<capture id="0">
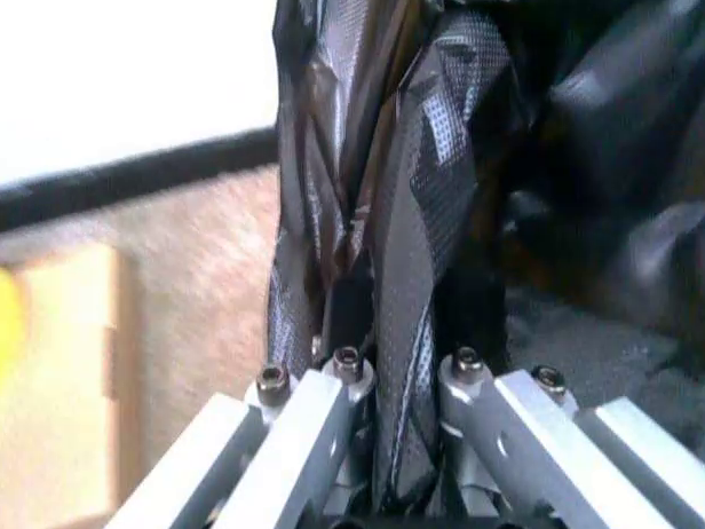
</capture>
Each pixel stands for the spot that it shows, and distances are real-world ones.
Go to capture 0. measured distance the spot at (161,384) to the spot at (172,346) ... 3.0 centimetres
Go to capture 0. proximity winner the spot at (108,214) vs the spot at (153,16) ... the spot at (153,16)
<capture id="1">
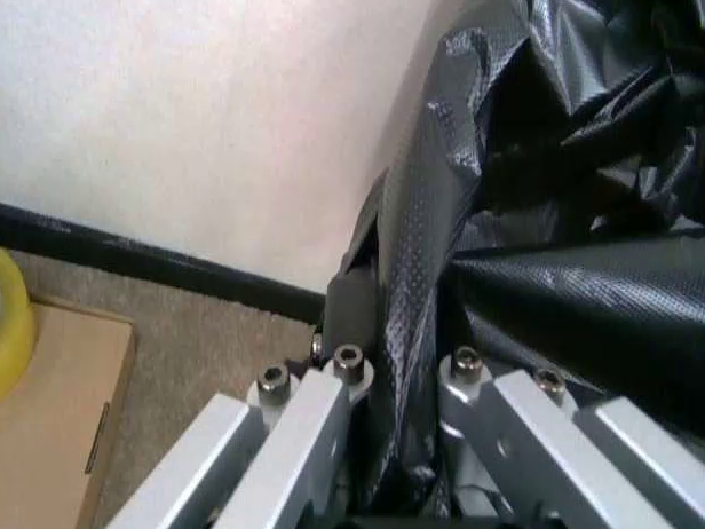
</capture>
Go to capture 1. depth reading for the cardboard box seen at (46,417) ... 33.0 centimetres
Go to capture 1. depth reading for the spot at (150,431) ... 41.1 centimetres
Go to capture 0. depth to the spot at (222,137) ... 42.3 centimetres
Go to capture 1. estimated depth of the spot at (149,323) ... 46.0 centimetres
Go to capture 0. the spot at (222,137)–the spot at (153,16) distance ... 12.2 centimetres
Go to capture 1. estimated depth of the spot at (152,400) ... 42.5 centimetres
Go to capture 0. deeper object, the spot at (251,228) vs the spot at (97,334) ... the spot at (251,228)
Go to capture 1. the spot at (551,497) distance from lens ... 6.5 centimetres
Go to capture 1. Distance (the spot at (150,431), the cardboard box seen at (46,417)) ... 10.2 centimetres
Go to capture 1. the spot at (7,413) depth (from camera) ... 32.0 centimetres
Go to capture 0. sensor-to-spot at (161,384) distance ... 36.8 centimetres
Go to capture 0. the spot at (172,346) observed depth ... 38.1 centimetres
